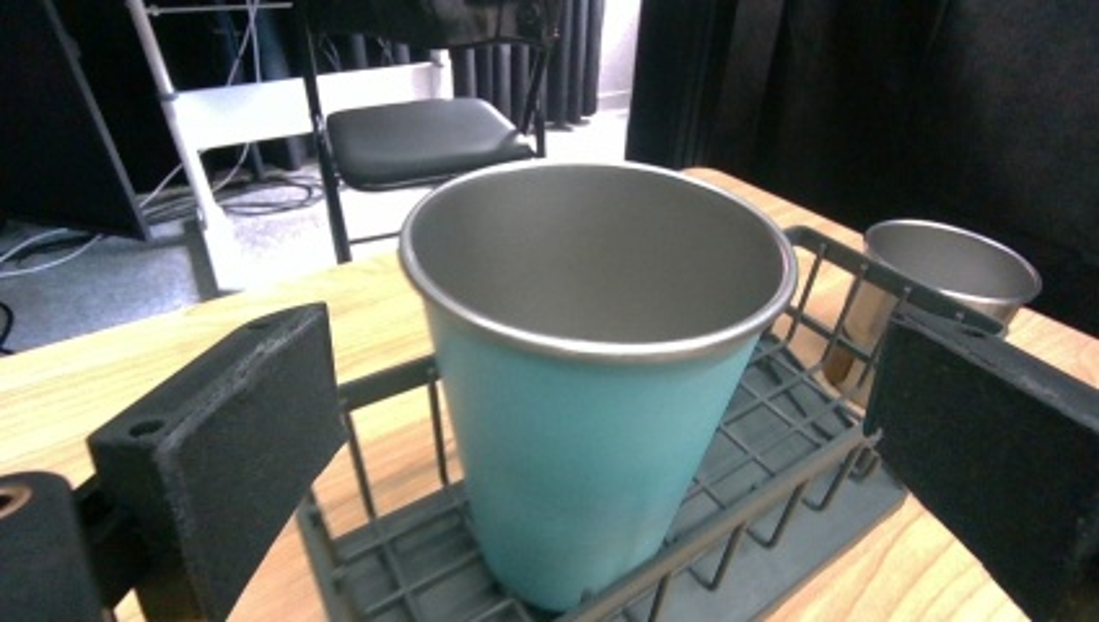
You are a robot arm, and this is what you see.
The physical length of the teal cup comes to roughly 4.0 inches.
